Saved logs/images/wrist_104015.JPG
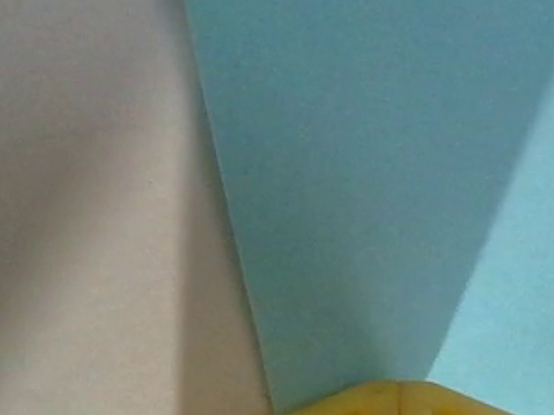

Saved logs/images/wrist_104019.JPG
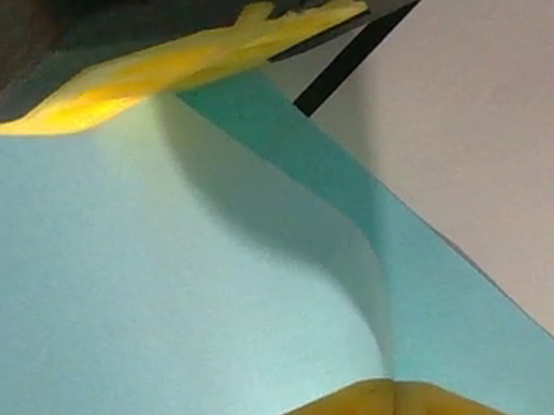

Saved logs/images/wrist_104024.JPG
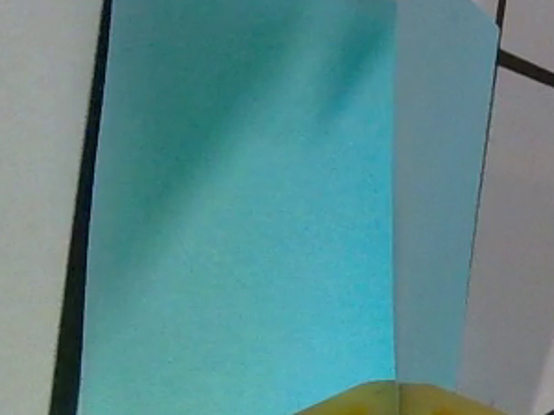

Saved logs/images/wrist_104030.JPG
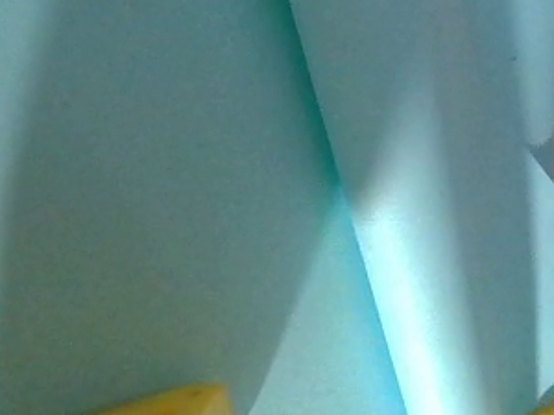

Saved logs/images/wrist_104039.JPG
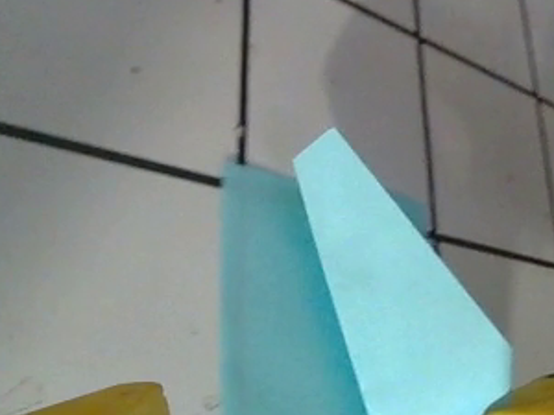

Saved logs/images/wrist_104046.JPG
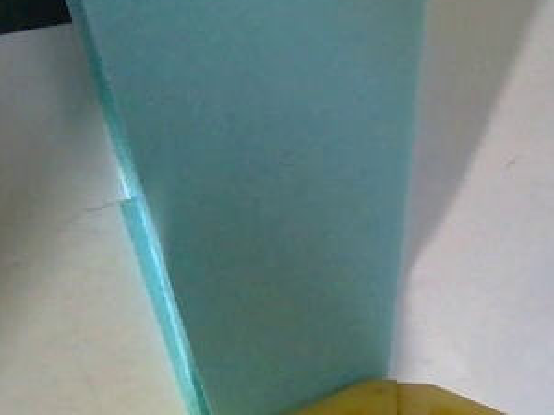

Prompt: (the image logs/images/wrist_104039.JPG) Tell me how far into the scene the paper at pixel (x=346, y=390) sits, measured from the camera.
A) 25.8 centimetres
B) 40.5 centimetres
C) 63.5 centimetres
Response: A

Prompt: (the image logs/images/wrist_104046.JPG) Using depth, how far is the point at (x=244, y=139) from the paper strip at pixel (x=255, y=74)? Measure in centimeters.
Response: 0.7 centimetres

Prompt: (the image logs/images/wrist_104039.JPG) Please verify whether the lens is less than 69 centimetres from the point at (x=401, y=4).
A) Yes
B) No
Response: A

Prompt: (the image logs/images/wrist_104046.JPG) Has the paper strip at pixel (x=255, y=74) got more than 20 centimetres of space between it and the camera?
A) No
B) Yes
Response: A

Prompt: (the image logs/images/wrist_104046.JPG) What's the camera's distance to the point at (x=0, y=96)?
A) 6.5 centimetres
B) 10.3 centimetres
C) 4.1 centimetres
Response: A

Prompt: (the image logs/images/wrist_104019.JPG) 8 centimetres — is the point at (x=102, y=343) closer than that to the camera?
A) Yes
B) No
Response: B

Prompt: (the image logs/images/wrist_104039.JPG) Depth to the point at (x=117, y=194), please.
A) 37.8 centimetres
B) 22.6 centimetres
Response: B

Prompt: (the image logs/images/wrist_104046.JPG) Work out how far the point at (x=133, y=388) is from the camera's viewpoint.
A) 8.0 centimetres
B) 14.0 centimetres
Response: A

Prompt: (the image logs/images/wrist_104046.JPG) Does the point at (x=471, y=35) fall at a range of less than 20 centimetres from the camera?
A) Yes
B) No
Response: A

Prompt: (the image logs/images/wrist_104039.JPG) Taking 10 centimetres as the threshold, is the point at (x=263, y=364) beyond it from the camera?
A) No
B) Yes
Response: B

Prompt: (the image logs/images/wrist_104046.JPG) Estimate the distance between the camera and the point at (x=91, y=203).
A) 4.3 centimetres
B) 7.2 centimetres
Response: B

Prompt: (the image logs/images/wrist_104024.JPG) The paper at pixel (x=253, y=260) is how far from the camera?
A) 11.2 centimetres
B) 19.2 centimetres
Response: A

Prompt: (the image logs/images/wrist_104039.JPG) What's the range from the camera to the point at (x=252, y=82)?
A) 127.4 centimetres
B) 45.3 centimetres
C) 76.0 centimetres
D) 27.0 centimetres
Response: D

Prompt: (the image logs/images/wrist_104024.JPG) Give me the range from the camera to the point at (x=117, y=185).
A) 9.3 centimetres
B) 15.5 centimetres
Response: A

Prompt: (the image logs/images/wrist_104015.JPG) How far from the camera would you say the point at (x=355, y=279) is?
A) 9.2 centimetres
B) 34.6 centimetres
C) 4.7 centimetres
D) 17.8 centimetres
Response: A

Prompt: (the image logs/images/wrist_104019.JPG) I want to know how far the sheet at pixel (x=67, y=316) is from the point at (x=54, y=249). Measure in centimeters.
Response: 1.2 centimetres

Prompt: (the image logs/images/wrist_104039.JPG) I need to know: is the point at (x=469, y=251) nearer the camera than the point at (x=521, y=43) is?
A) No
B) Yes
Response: B

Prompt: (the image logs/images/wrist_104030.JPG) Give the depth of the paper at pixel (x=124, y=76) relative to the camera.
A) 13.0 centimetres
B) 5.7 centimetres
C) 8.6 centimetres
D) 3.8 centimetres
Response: C

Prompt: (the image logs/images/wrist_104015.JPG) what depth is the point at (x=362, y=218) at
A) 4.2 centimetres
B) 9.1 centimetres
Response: B

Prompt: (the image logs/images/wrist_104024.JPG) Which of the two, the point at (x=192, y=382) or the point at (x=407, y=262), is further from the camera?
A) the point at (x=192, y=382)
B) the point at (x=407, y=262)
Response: B

